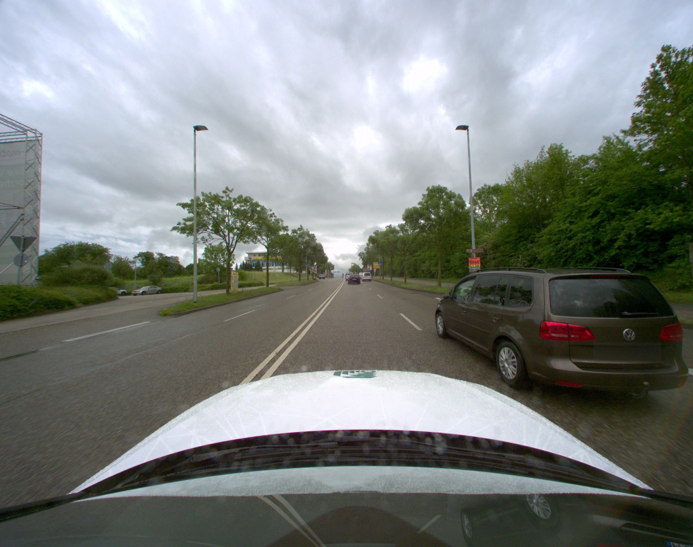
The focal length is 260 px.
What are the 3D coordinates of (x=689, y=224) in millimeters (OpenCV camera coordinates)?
(13442, -1854, 10299)

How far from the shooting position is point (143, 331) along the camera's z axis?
26.6 ft

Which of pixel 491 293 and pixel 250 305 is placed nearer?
pixel 491 293

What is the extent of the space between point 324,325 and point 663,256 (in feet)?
49.2

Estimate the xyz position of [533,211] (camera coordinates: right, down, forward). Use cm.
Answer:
(1257, -412, 1792)

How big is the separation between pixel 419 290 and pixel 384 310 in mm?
11612

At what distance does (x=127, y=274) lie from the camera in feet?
186

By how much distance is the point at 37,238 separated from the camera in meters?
14.5

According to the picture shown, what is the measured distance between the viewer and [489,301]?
4115 mm

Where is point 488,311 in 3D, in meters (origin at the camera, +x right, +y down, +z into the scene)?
(2.13, 0.61, 4.04)

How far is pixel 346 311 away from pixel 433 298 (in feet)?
24.7

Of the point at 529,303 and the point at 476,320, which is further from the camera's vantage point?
the point at 476,320

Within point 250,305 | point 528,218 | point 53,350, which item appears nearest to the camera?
point 53,350

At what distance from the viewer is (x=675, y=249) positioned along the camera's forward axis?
33.6 ft

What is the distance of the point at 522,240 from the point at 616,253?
6729 millimetres

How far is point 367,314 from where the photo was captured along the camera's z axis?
31.8ft

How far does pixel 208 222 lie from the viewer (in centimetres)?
2005

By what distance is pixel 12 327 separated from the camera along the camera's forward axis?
29.5 feet

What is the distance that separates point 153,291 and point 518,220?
165 ft

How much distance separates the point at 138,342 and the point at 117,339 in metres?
1.09

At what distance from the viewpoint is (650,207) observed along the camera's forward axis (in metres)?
11.5

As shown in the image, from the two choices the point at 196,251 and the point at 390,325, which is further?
the point at 196,251

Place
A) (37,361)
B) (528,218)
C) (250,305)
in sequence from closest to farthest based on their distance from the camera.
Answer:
(37,361)
(250,305)
(528,218)
